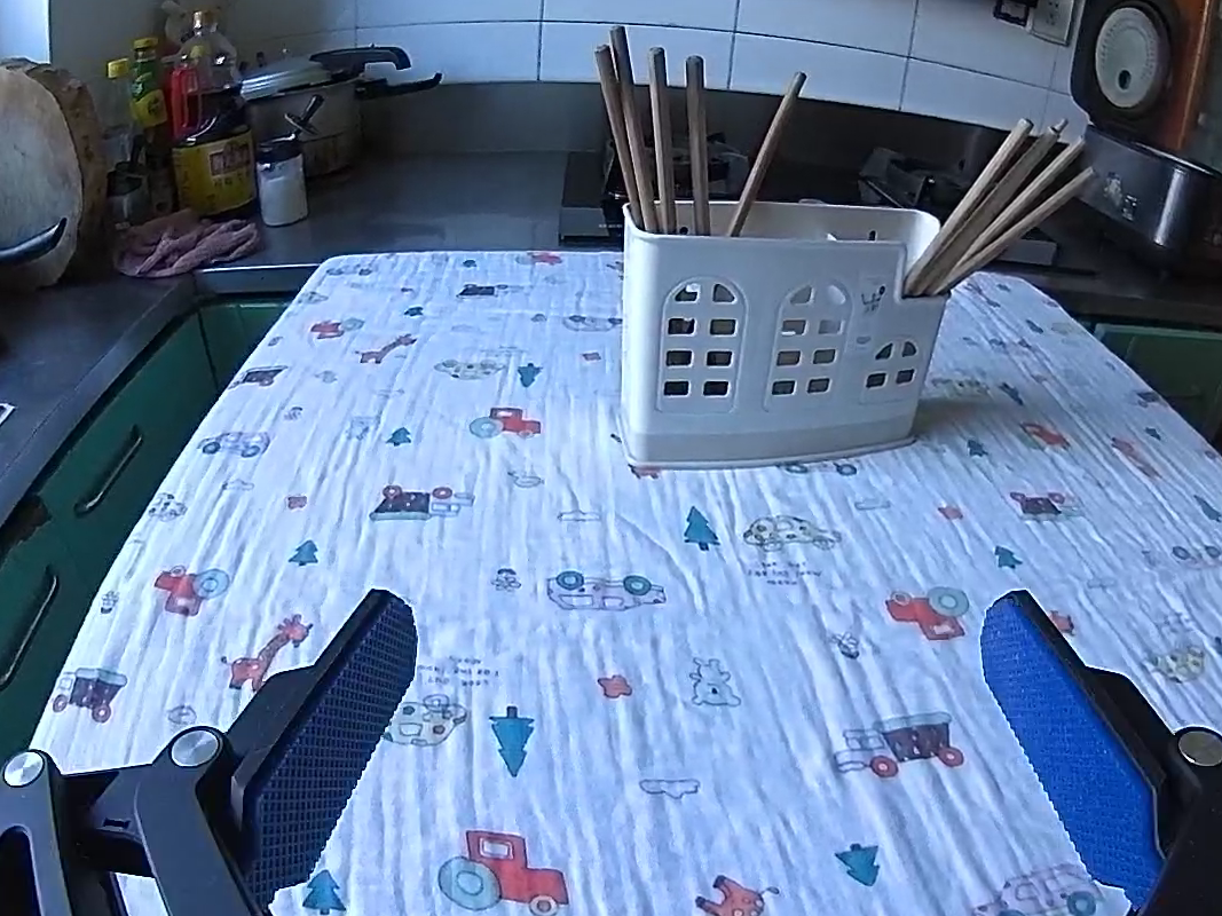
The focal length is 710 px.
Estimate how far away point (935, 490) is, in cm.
42.3
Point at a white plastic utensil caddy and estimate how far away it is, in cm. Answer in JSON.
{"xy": [778, 344], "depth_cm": 39.0}
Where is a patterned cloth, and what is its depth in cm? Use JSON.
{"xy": [701, 778], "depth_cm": 25.1}
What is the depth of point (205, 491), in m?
0.351
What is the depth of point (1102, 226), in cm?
105.6
